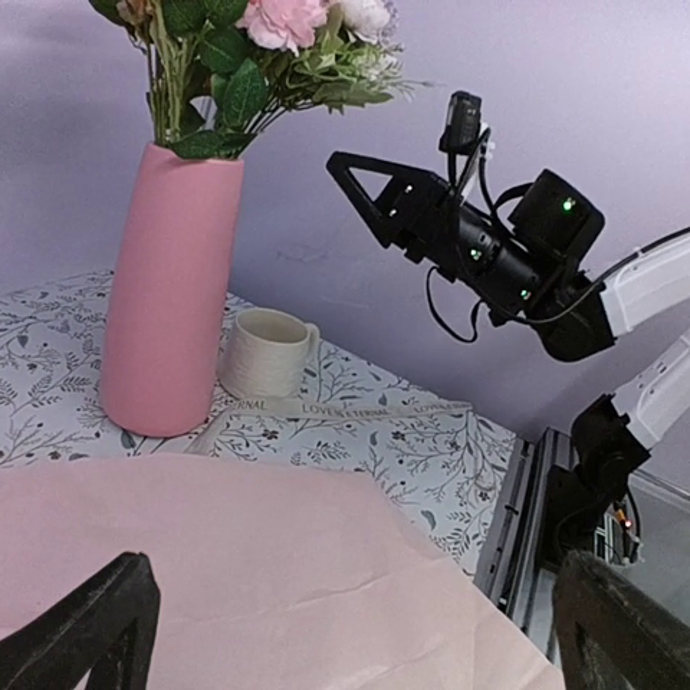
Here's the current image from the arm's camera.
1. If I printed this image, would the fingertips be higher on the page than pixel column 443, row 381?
No.
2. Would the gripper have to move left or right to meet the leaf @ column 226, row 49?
The lateral correction needed for the leaf @ column 226, row 49 is to the left.
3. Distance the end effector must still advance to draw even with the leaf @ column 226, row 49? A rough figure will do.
Looking down the gripper's axis, the fingertips are behind the leaf @ column 226, row 49 by 29 centimetres.
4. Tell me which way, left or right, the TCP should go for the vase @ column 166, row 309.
Relative to my fingers, the vase @ column 166, row 309 is on my left.
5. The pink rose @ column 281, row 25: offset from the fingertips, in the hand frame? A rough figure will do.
The hand-frame displacement from the fingertips to the pink rose @ column 281, row 25 is 5 centimetres to the left, 16 centimetres up and 29 centimetres forward.
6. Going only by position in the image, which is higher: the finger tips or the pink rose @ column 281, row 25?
The pink rose @ column 281, row 25 is higher in the image.
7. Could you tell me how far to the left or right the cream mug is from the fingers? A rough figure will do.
The side-to-side move that centers the gripper on the cream mug is 9 centimetres to the left.
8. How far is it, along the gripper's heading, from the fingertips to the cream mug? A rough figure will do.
Only counting the approach direction, the cream mug is forward of the fingertip plane by 41 centimetres.
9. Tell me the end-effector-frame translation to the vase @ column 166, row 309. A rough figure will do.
The hand-frame displacement from the fingertips to the vase @ column 166, row 309 is 16 centimetres to the left, 6 centimetres down and 30 centimetres forward.
